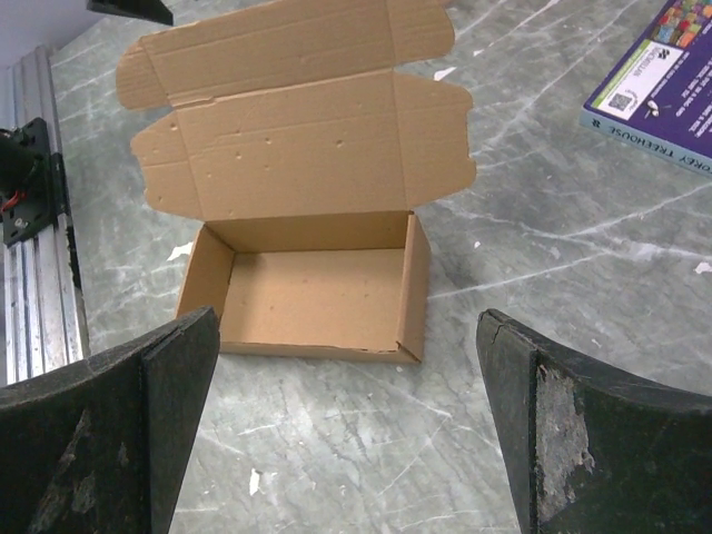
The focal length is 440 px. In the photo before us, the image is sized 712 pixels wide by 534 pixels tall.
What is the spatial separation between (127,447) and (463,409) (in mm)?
230

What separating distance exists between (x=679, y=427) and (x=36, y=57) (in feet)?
3.008

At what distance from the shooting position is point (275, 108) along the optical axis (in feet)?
0.976

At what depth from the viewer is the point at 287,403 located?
32.6 centimetres

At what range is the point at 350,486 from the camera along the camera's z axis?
288 millimetres

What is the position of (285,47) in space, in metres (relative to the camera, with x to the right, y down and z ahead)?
(-0.050, -0.137, 0.275)

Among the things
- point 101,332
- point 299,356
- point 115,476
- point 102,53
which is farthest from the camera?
point 102,53

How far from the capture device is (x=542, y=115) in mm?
352

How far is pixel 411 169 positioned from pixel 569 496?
22.3 cm

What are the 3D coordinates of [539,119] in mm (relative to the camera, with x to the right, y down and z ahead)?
(141, -116, 351)

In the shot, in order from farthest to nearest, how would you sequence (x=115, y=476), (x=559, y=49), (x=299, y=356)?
1. (x=559, y=49)
2. (x=299, y=356)
3. (x=115, y=476)

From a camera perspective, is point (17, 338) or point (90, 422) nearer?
point (90, 422)

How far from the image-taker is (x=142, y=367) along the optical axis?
10.2cm

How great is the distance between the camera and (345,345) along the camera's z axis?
1.074 ft

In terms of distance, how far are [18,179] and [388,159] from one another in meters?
0.501

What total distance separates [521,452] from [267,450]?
25.0 cm

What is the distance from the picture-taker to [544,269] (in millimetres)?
303

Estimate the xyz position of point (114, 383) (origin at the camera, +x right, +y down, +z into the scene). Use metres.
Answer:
(-0.052, 0.025, 0.090)

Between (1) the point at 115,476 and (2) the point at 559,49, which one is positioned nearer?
(1) the point at 115,476

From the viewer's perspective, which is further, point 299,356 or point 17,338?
point 17,338

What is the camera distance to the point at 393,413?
298mm

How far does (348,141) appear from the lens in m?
0.290

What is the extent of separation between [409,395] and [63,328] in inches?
14.13
